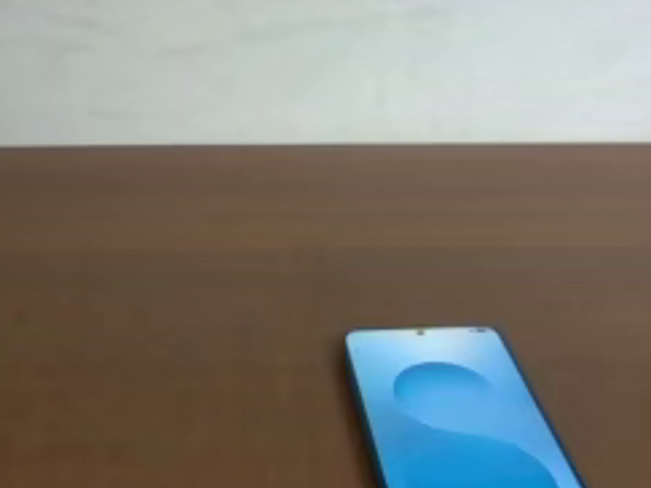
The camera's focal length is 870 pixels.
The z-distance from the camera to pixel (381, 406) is 37.6 cm.
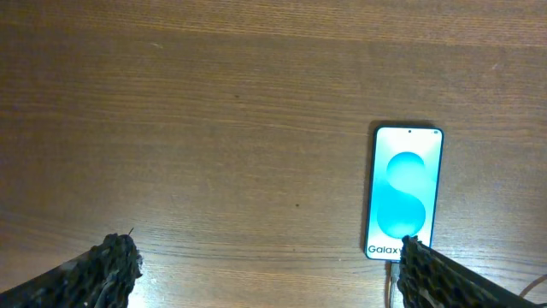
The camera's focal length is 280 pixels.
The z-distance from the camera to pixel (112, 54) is 31.9 cm.
